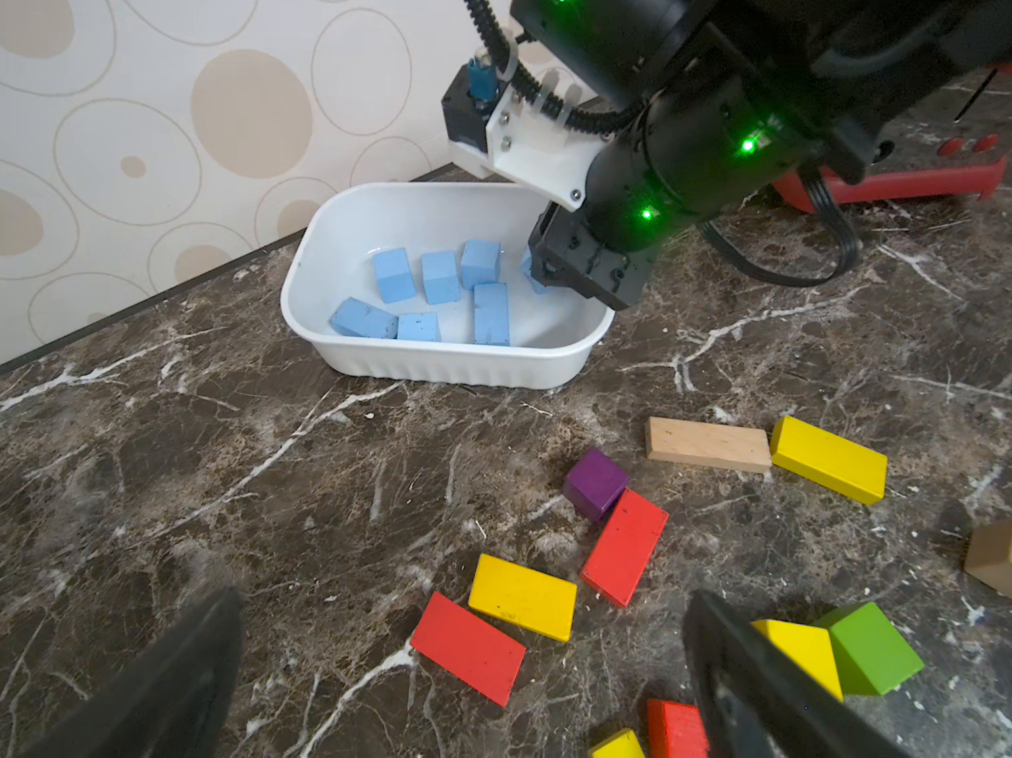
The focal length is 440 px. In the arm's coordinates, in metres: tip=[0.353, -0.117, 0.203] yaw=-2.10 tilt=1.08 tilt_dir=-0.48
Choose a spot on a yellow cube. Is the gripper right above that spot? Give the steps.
Yellow cube: at (519, 595)
Going straight down, the gripper lands at: (496, 659)
Error right in the image ≈ 0.015 m
Error up in the image ≈ 0.031 m
Image right, in the arm's axes = (cos(yaw), sin(yaw)) = (cos(-2.10), sin(-2.10)) = (-0.505, -0.863)
Image up, in the arm's axes = (-sin(yaw), cos(yaw)) = (0.863, -0.505)
Move = error right * image right + error up * image up = 0.015 * (-0.505, -0.863) + 0.031 * (0.863, -0.505) = (0.019, -0.029) m
New position = tip + move = (0.353, -0.117) + (0.019, -0.029) = (0.372, -0.146) m
Distance to move = sqrt(0.019^2 + (-0.029)^2) = 0.035 m
Lined up (within 0.02 m)? 0.035 >= 0.02, so no
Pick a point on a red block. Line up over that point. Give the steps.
Red block: at (476, 652)
Going straight down, the gripper lands at: (496, 659)
Error right in the image ≈ -0.011 m
Error up in the image ≈ 0.004 m
Image right, in the arm's axes = (cos(yaw), sin(yaw)) = (cos(-2.10), sin(-2.10)) = (-0.505, -0.863)
Image up, in the arm's axes = (-sin(yaw), cos(yaw)) = (0.863, -0.505)
Move = error right * image right + error up * image up = -0.011 * (-0.505, -0.863) + 0.004 * (0.863, -0.505) = (0.009, 0.007) m
New position = tip + move = (0.353, -0.117) + (0.009, 0.007) = (0.362, -0.110) m
Distance to move = sqrt(0.009^2 + 0.007^2) = 0.011 m
Lined up before the move (within 0.02 m)? 0.011 < 0.02, so yes
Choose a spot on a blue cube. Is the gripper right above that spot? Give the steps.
Blue cube: at (397, 288)
Going straight down, the gripper lands at: (496, 659)
Error right in the image ≈ -0.075 m
Error up in the image ≈ 0.259 m
Image right, in the arm's axes = (cos(yaw), sin(yaw)) = (cos(-2.10), sin(-2.10)) = (-0.505, -0.863)
Image up, in the arm's axes = (-sin(yaw), cos(yaw)) = (0.863, -0.505)
Move = error right * image right + error up * image up = -0.075 * (-0.505, -0.863) + 0.259 * (0.863, -0.505) = (0.261, -0.066) m
New position = tip + move = (0.353, -0.117) + (0.261, -0.066) = (0.614, -0.183) m
Distance to move = sqrt(0.261^2 + (-0.066)^2) = 0.269 m
Lined up (within 0.02 m)? 0.269 >= 0.02, so no
